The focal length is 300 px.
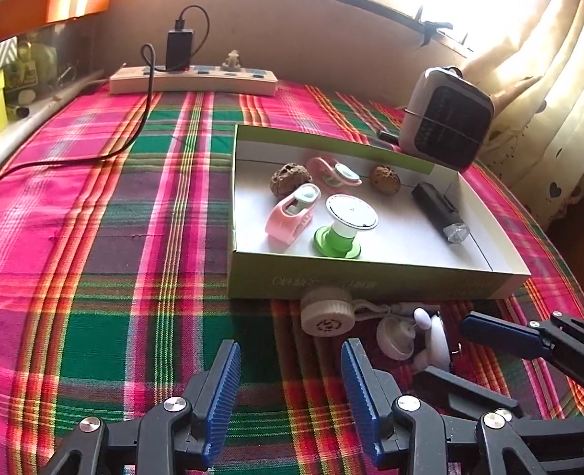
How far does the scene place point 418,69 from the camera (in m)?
0.555

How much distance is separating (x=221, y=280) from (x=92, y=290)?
75mm

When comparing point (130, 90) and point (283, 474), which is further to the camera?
point (130, 90)

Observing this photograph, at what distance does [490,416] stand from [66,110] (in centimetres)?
49.2

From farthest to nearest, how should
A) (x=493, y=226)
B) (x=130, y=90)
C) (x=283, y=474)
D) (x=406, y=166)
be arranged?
(x=130, y=90) → (x=406, y=166) → (x=493, y=226) → (x=283, y=474)

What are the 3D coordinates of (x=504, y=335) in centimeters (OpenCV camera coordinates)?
(12.1, 5.1, 12.8)

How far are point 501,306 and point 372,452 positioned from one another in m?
0.216

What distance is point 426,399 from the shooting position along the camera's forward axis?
111 mm

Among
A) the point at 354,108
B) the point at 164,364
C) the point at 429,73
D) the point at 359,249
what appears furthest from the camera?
the point at 354,108

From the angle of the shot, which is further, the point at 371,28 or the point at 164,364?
the point at 371,28

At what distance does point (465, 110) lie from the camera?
0.302 meters

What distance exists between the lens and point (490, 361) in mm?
160

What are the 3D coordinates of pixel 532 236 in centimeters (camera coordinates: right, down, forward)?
(36.6, -1.5, 34.0)

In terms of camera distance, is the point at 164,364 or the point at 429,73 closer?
the point at 164,364

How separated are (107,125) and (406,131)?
1.167 ft

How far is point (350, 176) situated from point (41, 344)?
0.779 feet

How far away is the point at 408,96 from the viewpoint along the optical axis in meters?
0.598

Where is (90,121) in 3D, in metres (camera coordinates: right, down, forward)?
(-0.233, -0.145, 0.269)

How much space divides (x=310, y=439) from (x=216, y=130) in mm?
284

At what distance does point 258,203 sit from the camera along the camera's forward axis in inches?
8.32

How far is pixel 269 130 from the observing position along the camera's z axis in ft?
0.769

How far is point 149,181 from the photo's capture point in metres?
0.208

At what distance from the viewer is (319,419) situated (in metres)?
0.117
